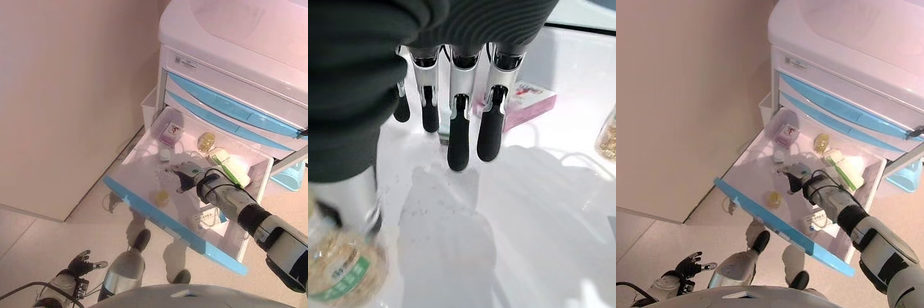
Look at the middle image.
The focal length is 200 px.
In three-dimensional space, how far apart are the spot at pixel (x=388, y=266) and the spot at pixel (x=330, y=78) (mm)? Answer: approx. 161 mm
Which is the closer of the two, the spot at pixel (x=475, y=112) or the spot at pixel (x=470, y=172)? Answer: the spot at pixel (x=470, y=172)
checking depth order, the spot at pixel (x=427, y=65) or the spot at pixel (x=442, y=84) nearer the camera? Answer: the spot at pixel (x=427, y=65)
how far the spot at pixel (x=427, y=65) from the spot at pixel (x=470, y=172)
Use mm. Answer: approx. 137 mm
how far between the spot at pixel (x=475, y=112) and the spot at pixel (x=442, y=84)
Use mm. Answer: approx. 64 mm
